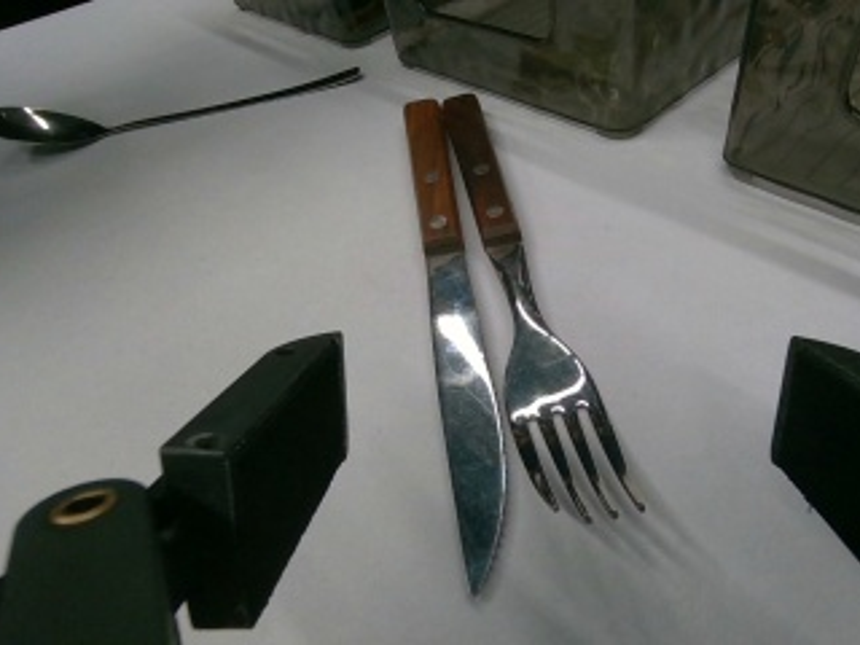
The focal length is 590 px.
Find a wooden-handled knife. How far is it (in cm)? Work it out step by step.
Location: (458, 391)
Opposite edges: (433, 348), (481, 341)
Size in the image = √((481 − 433)² + (348 − 341)²) = 49 px
Actual size ≈ 1.4 cm
Distance = focal length × actual size ÷ size in the image = 590 × 1.4 ÷ 49 = 16.9 cm
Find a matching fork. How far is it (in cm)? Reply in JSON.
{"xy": [544, 385], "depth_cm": 15.4}
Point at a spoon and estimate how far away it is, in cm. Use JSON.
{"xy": [44, 124], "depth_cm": 28.7}
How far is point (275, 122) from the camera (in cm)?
28.3
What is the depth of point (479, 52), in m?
0.256
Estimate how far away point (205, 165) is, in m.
0.264
